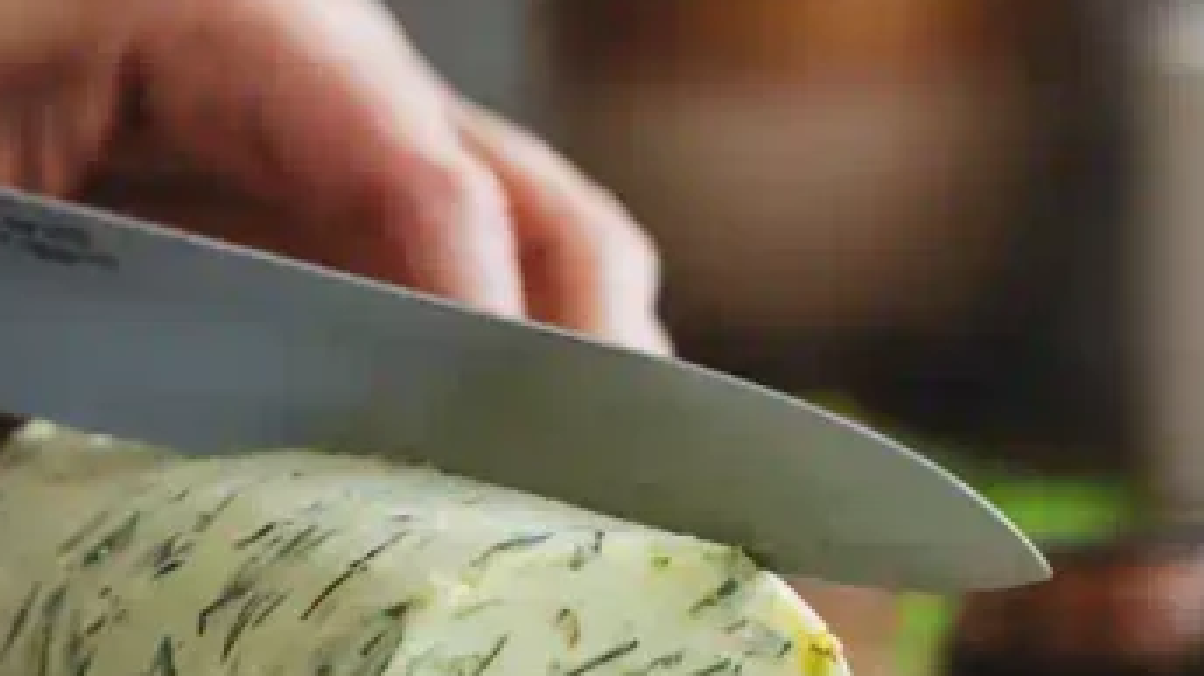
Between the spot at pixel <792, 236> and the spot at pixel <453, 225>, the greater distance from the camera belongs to the spot at pixel <792, 236>.
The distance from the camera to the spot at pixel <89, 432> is 35 in.
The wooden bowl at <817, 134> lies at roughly 55 in from the camera.
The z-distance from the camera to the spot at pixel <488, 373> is 34 in.
